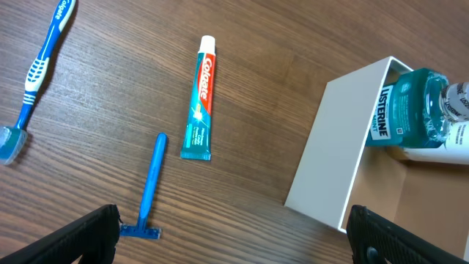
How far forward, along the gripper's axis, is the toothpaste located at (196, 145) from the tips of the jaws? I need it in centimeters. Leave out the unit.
16.5

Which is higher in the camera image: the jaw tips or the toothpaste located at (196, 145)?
the toothpaste located at (196, 145)

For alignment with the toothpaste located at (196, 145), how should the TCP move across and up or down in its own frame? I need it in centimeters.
4.3 to the left and 6.0 down

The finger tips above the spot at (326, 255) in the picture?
yes

